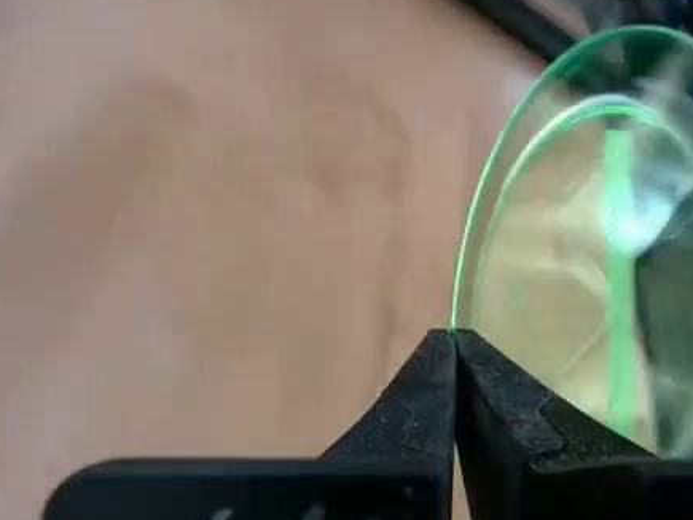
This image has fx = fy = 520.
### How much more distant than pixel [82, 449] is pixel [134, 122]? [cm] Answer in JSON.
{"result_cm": 7.3}

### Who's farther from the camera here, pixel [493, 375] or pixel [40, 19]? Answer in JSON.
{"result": "pixel [40, 19]"}

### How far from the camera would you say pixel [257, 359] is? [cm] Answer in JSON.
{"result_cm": 24.4}

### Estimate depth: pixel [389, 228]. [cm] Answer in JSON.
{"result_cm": 31.7}

